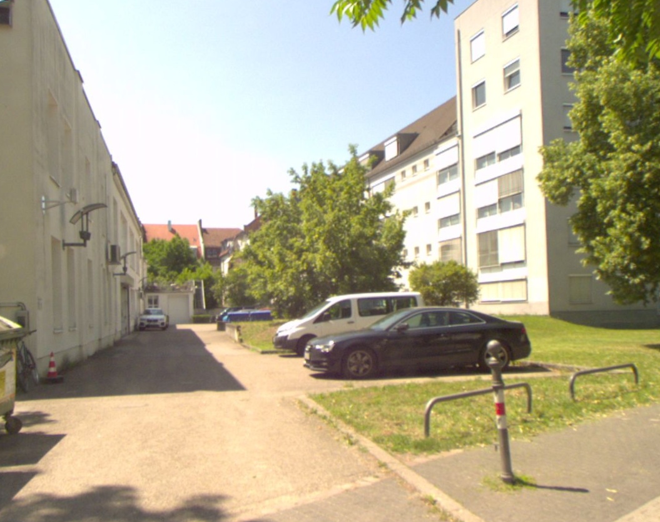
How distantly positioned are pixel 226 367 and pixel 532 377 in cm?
778

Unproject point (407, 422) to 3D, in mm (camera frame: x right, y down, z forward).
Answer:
(923, 2009, 7000)

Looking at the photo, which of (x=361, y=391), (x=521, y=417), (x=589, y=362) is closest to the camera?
(x=521, y=417)

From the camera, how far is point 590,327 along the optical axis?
28685 mm

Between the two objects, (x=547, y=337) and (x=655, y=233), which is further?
(x=547, y=337)

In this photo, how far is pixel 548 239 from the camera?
3157 cm

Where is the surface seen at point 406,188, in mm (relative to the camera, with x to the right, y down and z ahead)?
(5681, -5419, 45293)

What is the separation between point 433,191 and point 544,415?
35369mm

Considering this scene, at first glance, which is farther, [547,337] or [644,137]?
[547,337]

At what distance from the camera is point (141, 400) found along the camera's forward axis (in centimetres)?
938

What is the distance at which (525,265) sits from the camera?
108 feet

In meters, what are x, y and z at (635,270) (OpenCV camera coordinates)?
(8.08, 0.33, 16.12)

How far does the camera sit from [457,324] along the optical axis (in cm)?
1207

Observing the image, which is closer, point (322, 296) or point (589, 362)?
point (589, 362)

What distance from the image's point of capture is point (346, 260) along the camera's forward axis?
2572cm

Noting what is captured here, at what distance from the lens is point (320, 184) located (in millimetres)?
27680

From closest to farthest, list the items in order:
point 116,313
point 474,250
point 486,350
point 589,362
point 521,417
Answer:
1. point 521,417
2. point 486,350
3. point 589,362
4. point 116,313
5. point 474,250

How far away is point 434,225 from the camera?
41.7 meters

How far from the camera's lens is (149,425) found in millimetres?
7391

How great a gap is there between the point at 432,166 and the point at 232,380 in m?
32.6

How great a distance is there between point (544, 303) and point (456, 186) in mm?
10755

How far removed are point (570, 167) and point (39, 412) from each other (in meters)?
15.8

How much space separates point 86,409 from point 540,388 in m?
7.12
